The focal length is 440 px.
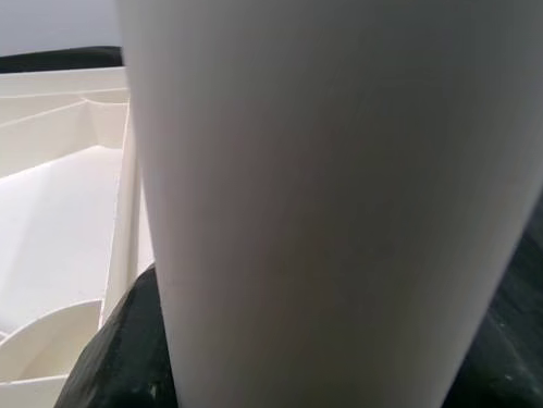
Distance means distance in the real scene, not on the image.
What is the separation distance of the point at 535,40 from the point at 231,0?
3.0 cm

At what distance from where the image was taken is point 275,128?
0.048 meters

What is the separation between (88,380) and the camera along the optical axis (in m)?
0.056

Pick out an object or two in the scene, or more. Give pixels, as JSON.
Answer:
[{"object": "leg", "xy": [331, 210]}]

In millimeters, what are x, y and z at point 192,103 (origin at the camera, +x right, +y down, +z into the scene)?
(-9, -11, 49)

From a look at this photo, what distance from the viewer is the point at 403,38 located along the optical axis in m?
0.043

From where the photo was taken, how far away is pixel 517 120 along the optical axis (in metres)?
0.049

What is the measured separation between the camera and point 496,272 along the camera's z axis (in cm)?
6.1

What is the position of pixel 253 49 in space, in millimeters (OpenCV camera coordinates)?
(-2, -16, 44)

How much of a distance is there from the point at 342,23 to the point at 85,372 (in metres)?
0.053

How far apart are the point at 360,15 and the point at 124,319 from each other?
50 millimetres

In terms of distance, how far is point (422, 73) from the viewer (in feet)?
0.146

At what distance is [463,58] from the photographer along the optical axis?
4.4 centimetres

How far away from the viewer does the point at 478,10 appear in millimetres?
43

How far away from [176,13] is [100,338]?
0.148ft
